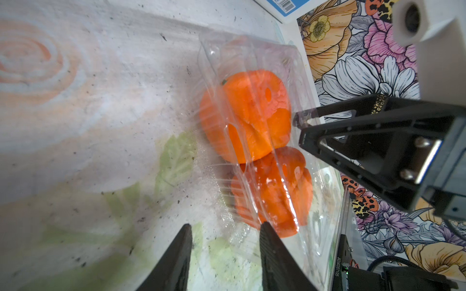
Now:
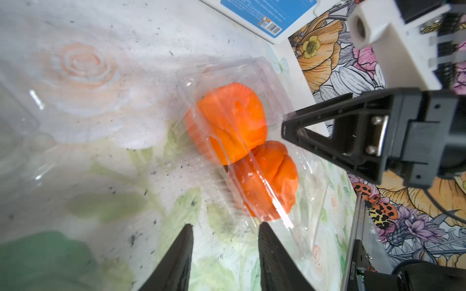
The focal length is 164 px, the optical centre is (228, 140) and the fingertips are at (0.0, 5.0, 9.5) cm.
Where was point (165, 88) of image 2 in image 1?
[156, 92]
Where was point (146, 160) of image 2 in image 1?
[131, 203]
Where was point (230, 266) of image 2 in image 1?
out of view
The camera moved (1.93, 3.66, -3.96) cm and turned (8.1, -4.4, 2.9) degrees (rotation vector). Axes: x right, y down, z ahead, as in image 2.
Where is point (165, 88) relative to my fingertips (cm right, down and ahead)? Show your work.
Same point in image 1: (156, 92)
Lens distortion: small
Without the rotation = (156, 92) rotated by (-8.1, 4.4, -2.9) degrees = (171, 121)
Disparity in y = 121 - 88 = 33 px
Pixels from centre = 121 - 140 = -19 px
Depth = (focal length * move down - pixels from centre * move ahead) / disparity = (164 * 3.66 - (-19) * (-3.96)) / 33 = (600.24 - 75.24) / 33 = 525 / 33 = 15.9 cm
Right of the camera ~ -6.0 cm
Down from the camera ~ -4.7 cm
Offset = (right, down, depth) - fingertips = (-6.0, -4.7, 15.9) - (0.0, 5.0, 9.5) = (-6.0, -9.7, 6.4) cm
Between the fingers? no
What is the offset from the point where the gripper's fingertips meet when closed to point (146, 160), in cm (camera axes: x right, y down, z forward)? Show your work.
Same point in image 1: (131, 203)
Lens distortion: small
Without the rotation = (131, 203) rotated by (-8.1, 4.4, -2.9) degrees = (145, 233)
Disparity in y = 233 - 160 = 73 px
Pixels from centre = 233 - 140 = 93 px
Depth = (focal length * move down - pixels from centre * move ahead) / disparity = (164 * 3.66 - 93 * (-3.96)) / 73 = (600.24 - (-368.28)) / 73 = 968.52 / 73 = 13.3 cm
Right of the camera = (x - centre x) * depth / focal length = (146 - 228) * 13.3 / 164 = -6.7 cm
Down from the camera = (y - centre y) * depth / focal length = (160 - 140) * 13.3 / 164 = 1.6 cm
Offset = (right, down, depth) - fingertips = (-6.7, 1.6, 13.3) - (0.0, 5.0, 9.5) = (-6.7, -3.4, 3.8) cm
Between the fingers? no
